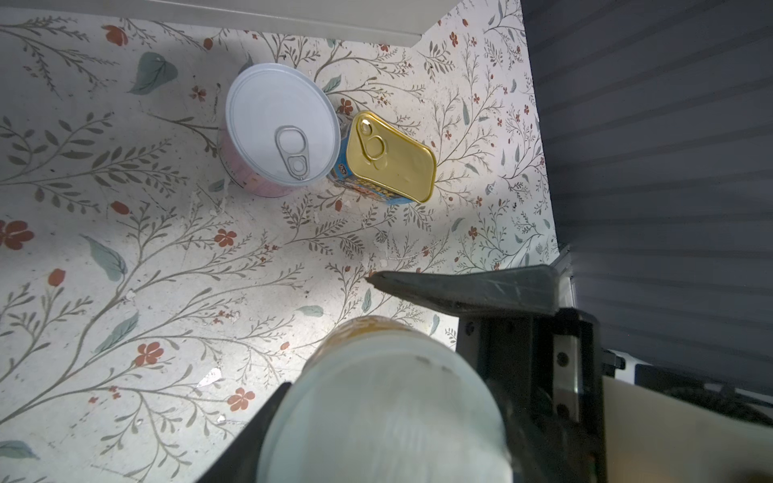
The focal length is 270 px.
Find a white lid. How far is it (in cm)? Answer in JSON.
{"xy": [275, 99], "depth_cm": 17.8}
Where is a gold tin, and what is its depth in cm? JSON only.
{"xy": [390, 165], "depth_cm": 24.9}
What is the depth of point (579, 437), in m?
0.11
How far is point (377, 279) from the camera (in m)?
0.12
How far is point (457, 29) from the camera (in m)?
0.37
